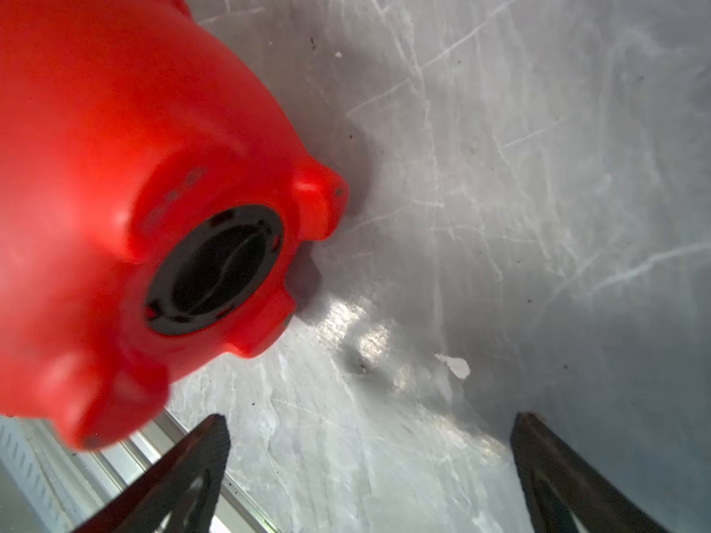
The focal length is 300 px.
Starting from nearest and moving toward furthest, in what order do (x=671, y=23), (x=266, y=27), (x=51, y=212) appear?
(x=51, y=212)
(x=671, y=23)
(x=266, y=27)

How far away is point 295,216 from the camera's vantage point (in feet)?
0.337

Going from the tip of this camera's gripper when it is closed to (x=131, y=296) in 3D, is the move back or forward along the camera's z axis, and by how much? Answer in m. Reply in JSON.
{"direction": "back", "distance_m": 0.024}

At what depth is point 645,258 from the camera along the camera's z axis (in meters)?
0.090

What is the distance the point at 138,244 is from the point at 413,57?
0.109m

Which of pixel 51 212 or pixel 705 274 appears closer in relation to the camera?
pixel 51 212

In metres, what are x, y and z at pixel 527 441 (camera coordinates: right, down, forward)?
(0.051, 0.048, 0.086)

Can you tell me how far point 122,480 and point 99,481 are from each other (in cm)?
2.4

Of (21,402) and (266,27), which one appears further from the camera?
(266,27)

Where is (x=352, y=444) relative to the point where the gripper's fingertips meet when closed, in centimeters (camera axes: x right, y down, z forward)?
(-0.7, 2.6, 4.1)

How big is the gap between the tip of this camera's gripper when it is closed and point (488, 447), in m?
0.051

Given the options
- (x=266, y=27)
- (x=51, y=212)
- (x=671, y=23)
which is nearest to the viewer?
(x=51, y=212)

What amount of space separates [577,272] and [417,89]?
85 mm

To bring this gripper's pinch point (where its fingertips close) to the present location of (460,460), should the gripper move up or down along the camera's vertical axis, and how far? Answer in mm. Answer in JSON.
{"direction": "down", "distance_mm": 23}

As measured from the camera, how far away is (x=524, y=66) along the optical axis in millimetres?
98

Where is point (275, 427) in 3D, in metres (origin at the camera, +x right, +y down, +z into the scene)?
(-0.039, 0.075, 0.153)

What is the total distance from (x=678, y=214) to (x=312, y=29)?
5.84 inches

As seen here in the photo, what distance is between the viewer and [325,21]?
12.6 centimetres

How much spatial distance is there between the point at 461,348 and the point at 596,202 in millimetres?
65

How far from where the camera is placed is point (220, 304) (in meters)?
0.097

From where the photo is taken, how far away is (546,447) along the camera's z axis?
0.251ft

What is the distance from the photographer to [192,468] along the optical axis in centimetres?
8.1

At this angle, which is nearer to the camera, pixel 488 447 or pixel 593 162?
pixel 593 162

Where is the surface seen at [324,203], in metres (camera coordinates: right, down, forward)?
(-0.010, -0.019, 0.099)

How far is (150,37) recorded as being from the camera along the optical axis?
0.065m

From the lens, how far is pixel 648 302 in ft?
0.296

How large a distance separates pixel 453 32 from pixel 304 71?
64mm
